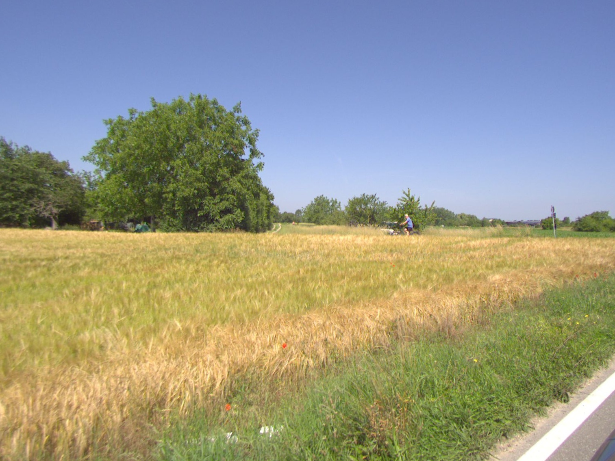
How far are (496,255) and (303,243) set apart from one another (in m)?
8.03

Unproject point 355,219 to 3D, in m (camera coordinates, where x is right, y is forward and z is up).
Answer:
(6.88, 58.06, 1.60)

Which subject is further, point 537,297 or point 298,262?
point 298,262

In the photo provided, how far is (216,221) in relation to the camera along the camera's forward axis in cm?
2840

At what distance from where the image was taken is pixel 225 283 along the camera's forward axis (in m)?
9.84

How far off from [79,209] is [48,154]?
719 cm

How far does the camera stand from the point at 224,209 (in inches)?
1132

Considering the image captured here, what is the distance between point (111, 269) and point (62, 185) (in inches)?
1788

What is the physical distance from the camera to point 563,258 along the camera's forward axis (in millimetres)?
12865

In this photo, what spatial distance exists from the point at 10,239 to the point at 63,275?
15.9m

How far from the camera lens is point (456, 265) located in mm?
12726

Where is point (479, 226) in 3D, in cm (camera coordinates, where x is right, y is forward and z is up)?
(1323, 3099, 27)

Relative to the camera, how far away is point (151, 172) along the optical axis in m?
29.2

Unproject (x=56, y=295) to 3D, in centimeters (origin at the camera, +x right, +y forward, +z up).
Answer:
(-521, 841, -129)

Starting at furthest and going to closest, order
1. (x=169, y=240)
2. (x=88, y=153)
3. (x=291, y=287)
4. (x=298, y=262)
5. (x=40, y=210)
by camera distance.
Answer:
(x=40, y=210) > (x=88, y=153) > (x=169, y=240) > (x=298, y=262) > (x=291, y=287)

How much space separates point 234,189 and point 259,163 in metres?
2.76

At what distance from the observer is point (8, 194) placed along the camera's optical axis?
120 feet

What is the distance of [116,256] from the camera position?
1541 cm

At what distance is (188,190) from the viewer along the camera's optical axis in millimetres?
26677

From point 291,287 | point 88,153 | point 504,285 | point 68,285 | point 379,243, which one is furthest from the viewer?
point 88,153

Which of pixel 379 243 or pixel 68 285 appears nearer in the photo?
pixel 68 285

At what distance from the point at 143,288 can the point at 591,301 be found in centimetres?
888

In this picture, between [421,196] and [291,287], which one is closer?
[291,287]
